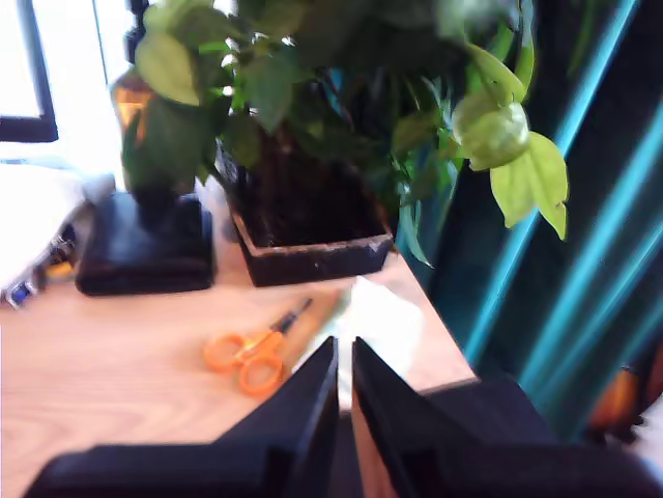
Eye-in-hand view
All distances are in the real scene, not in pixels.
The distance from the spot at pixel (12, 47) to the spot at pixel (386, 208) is 29.4 cm.
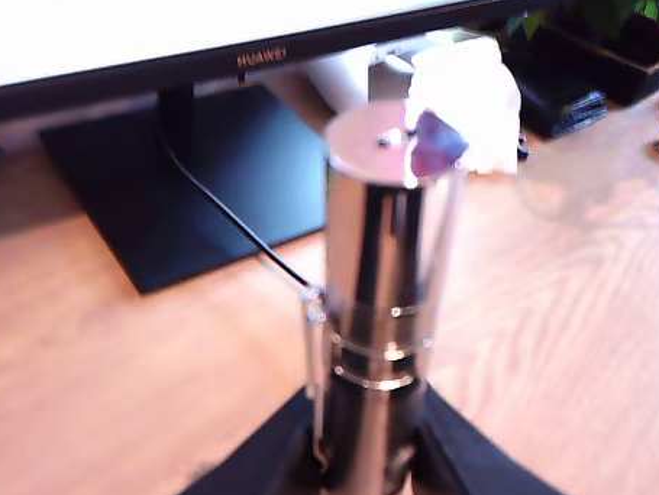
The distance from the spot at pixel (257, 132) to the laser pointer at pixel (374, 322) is 44.2 cm.
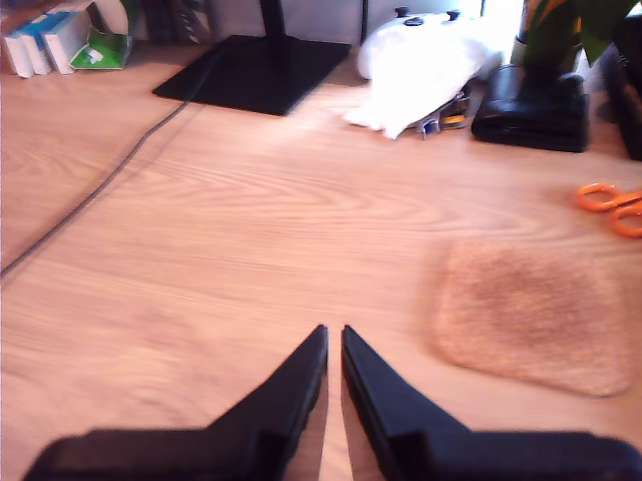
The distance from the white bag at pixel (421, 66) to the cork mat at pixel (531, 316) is 26.3 cm.
